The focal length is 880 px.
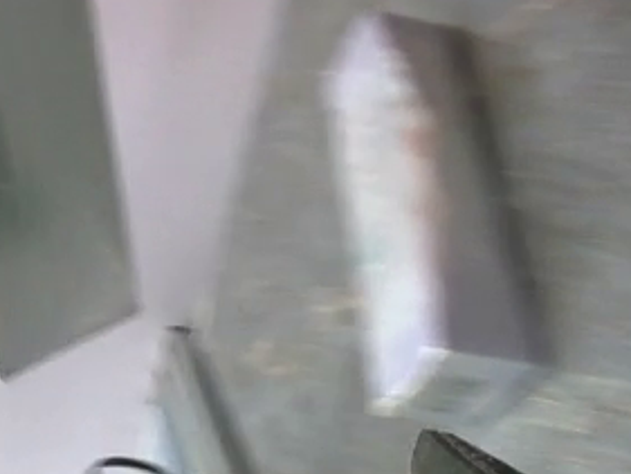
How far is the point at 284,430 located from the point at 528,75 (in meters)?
0.24

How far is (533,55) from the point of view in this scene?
0.33 metres

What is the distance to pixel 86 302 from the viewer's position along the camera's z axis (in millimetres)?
189

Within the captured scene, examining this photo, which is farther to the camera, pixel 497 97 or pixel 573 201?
pixel 497 97

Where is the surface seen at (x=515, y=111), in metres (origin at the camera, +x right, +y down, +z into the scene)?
(0.070, -0.044, 0.333)

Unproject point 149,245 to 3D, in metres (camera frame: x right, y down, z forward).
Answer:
(-0.141, 0.007, 0.739)

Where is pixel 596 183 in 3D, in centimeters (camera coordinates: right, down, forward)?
(8.4, -1.5, 28.4)

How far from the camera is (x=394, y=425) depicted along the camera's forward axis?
0.37 metres

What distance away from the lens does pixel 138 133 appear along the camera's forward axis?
0.70 metres

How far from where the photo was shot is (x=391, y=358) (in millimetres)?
300

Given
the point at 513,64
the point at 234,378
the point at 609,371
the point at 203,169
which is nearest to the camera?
the point at 609,371

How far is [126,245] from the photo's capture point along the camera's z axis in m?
0.19

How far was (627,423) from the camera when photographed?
251mm

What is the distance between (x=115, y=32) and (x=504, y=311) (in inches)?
18.41

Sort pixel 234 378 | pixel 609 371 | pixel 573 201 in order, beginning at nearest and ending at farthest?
pixel 609 371
pixel 573 201
pixel 234 378

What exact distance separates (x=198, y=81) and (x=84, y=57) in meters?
0.55

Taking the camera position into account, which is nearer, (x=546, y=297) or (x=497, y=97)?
(x=546, y=297)

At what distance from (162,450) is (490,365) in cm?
49.4

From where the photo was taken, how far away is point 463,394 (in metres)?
0.29

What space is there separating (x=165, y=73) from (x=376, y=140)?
0.38 meters

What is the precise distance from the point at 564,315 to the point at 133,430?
0.59m

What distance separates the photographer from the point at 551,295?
29.3cm
